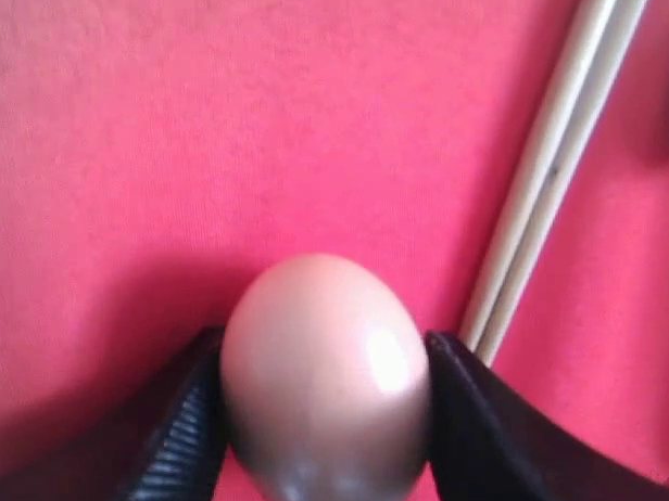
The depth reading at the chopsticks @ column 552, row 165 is 13 cm.
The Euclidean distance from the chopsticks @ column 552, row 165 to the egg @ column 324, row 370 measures 8 cm.
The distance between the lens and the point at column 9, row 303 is 11 cm.
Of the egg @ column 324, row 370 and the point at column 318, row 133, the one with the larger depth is the point at column 318, row 133.
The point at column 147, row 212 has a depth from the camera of 11 cm.
